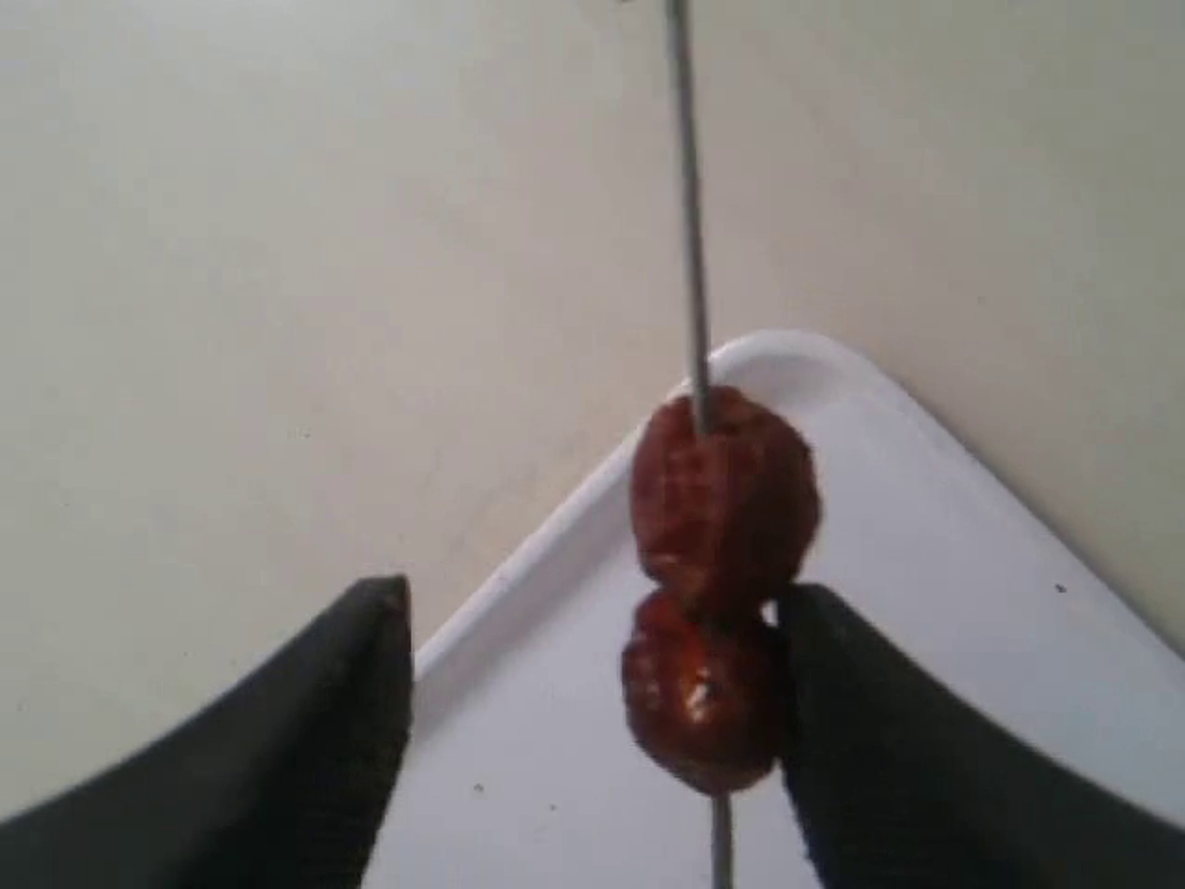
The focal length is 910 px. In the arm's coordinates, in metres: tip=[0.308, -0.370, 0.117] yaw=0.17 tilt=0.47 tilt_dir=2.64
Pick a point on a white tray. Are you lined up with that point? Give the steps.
White tray: pixel (528, 788)
Going straight down, the gripper lands at: (606, 642)
Error right in the picture ~ -0.072 m
Error up in the picture ~ -0.092 m
Picture right, in the arm's axes = (cos(yaw), sin(yaw)) = (cos(0.17), sin(0.17)) = (0.986, 0.169)
Picture up, in the arm's axes = (-sin(yaw), cos(yaw)) = (-0.169, 0.986)
Move = error right * picture right + error up * picture up = -0.072 * (0.986, 0.169) + (-0.092) * (-0.169, 0.986) = (-0.055, -0.103) m
Goal = tip + move = (0.308, -0.370) + (-0.055, -0.103) = (0.253, -0.473) m
Distance to move = sqrt((-0.055)**2 + (-0.103)**2) = 0.117 m
Lined up (within 0.02 m)? 0.117 >= 0.02, so no
